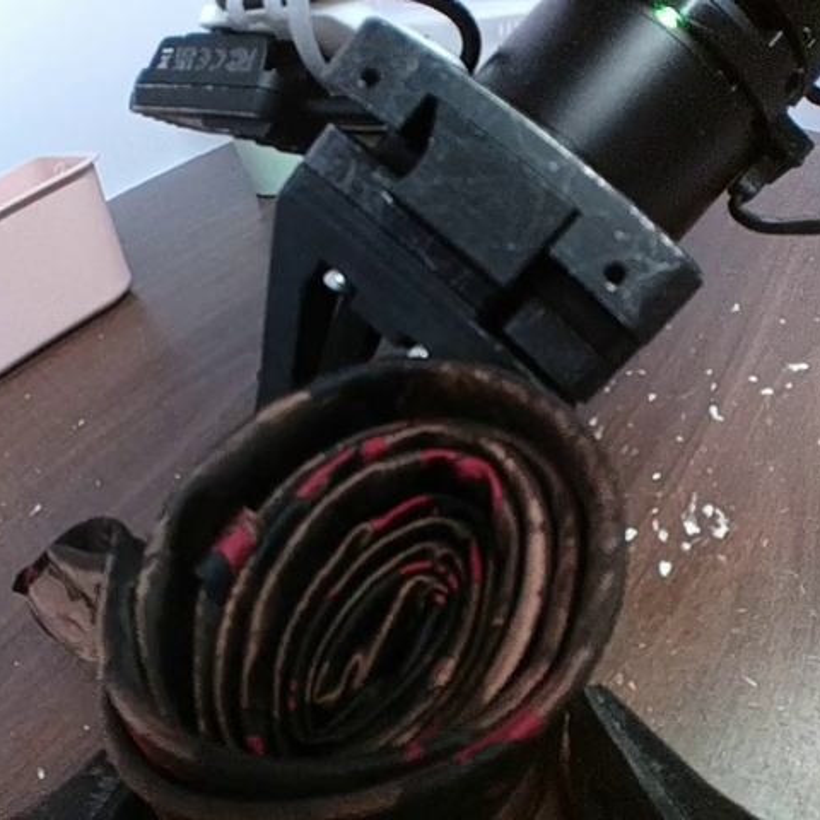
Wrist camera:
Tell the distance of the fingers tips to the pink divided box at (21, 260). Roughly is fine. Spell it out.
twenty-eight centimetres
